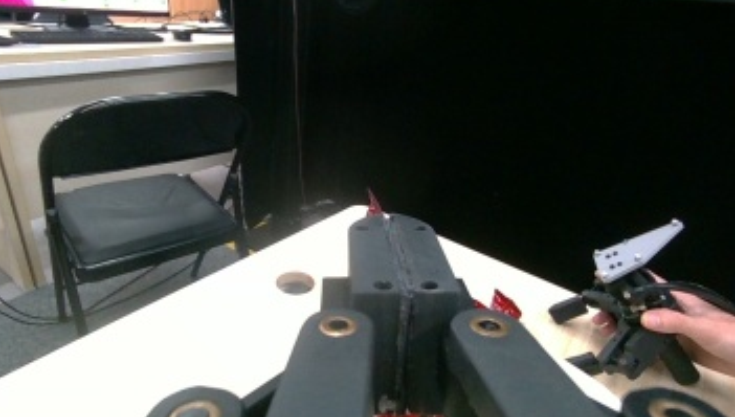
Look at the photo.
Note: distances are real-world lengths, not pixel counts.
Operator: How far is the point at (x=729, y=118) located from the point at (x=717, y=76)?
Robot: 8.6 cm
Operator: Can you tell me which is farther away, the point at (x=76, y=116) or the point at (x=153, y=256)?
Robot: the point at (x=153, y=256)
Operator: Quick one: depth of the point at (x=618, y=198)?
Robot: 110.5 cm
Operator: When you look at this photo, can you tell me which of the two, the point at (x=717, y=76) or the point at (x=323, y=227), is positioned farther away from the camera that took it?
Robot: the point at (x=717, y=76)
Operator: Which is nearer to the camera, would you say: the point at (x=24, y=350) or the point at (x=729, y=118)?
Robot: the point at (x=729, y=118)
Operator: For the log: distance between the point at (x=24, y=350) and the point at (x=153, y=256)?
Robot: 54.2 cm
